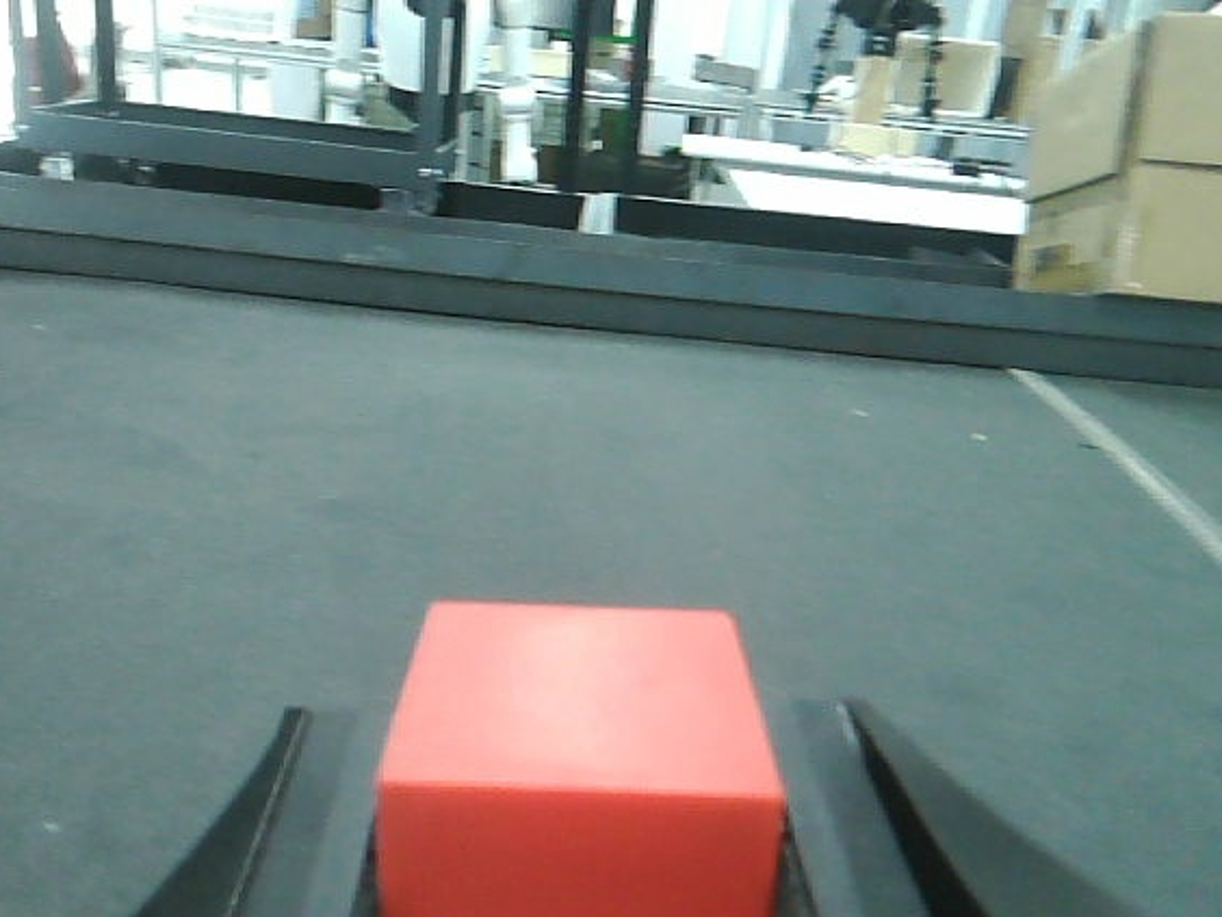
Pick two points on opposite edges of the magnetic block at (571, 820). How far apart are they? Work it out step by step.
Actual size ≈ 3.8 cm
Endpoints: (375, 820), (783, 820)
Size in pixels = 783 − 375 = 408 px
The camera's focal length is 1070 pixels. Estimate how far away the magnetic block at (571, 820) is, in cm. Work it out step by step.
Distance from the camera = focal length × actual size / size in pixels = 1070 × 3.8 / 408 = 10.0 cm
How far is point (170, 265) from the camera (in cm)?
105.4
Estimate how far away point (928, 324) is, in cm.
107.3
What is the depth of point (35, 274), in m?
1.041
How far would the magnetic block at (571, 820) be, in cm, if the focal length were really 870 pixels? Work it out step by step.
Distance from the camera = focal length × actual size / size in pixels = 870 × 3.8 / 408 = 8.1 cm
